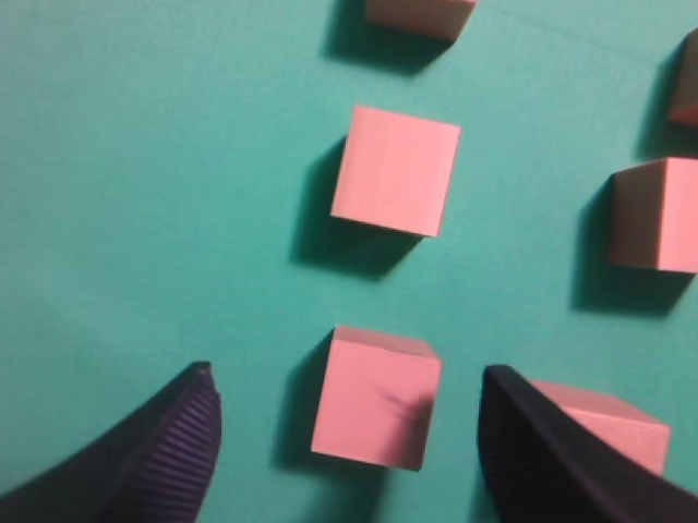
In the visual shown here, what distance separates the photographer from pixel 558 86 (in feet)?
0.575

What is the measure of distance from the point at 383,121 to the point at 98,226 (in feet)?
0.322

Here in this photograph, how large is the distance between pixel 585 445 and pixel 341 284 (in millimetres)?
100

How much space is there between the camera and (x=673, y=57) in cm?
17.5

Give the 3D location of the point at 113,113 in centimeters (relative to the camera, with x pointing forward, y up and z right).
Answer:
(17.4, 4.1, -7.7)

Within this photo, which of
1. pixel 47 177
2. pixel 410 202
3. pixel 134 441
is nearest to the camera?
pixel 134 441

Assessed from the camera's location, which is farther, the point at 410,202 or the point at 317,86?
the point at 317,86

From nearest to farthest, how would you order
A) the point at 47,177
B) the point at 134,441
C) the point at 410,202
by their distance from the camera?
the point at 134,441, the point at 410,202, the point at 47,177

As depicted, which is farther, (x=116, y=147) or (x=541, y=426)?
(x=116, y=147)

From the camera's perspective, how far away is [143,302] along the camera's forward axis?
0.173 meters

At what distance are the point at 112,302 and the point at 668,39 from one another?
19.9 cm

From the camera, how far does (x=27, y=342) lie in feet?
0.565

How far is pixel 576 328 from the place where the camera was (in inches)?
6.86

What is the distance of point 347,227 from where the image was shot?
6.87 inches

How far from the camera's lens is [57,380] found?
17.3 centimetres

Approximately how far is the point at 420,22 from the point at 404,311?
3.60 inches

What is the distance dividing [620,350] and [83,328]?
0.567 feet

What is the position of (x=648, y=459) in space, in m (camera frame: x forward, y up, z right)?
(0.144, -0.058, 0.079)

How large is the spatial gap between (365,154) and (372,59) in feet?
0.152

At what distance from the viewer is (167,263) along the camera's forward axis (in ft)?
0.570

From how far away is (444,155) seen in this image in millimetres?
146

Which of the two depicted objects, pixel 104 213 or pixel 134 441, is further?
pixel 104 213

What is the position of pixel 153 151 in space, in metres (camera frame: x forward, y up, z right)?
(0.174, 0.029, -0.064)
